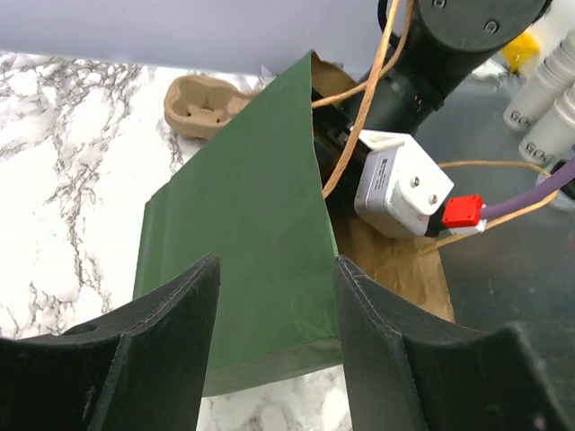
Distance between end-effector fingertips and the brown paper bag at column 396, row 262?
That's about 15.0 cm.

